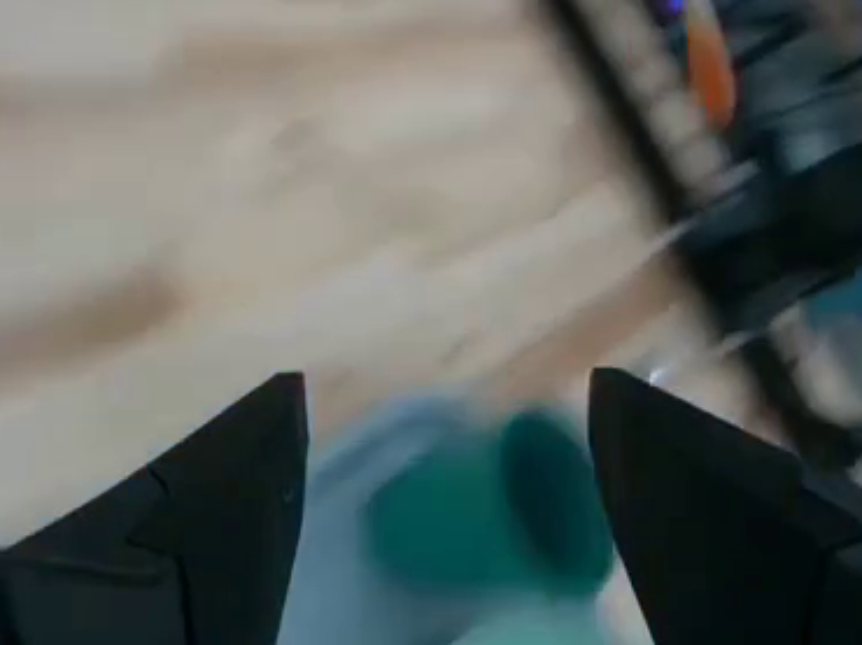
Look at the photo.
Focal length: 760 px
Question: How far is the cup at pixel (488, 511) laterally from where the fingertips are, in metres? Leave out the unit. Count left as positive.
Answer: -0.031

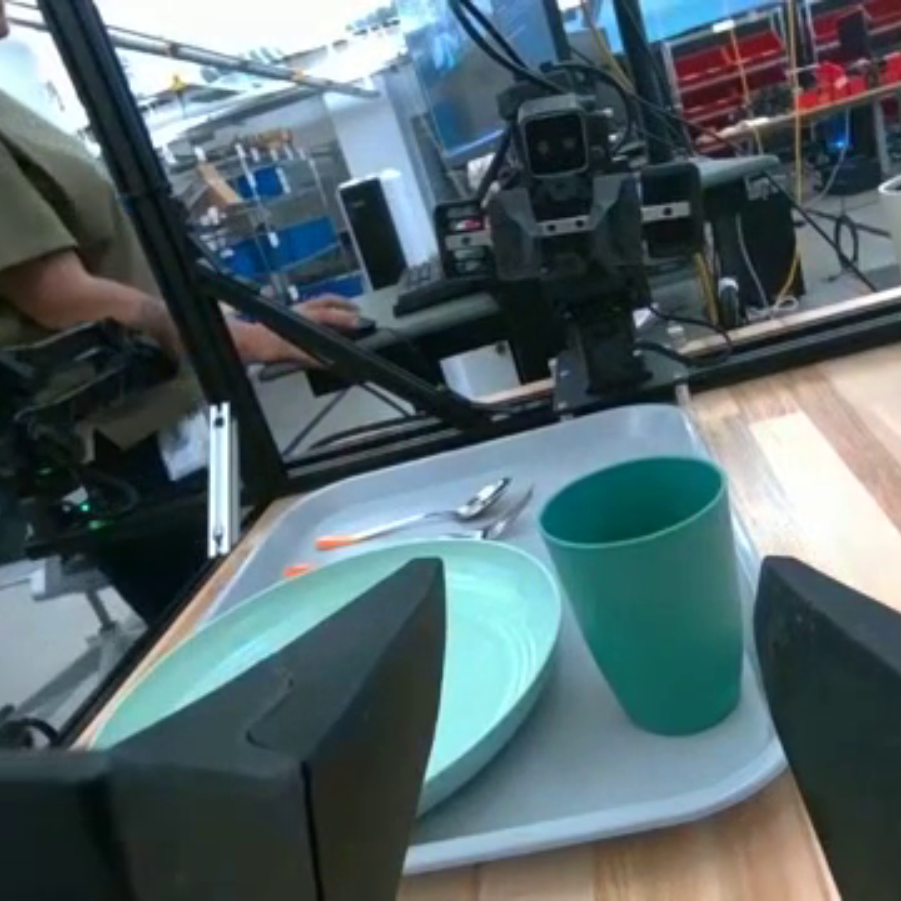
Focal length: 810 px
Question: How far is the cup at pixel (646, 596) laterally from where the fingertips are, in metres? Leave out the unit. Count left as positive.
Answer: -0.036

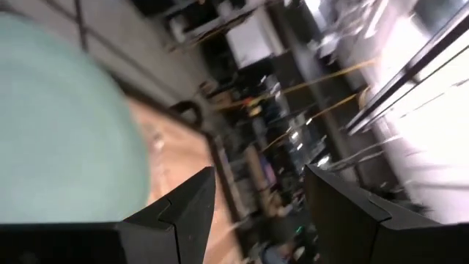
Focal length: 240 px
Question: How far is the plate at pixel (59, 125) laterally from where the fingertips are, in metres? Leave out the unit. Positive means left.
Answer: 0.217

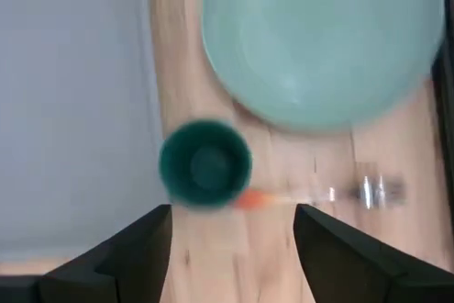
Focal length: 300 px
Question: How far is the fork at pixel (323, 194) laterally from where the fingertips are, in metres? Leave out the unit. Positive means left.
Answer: -0.126

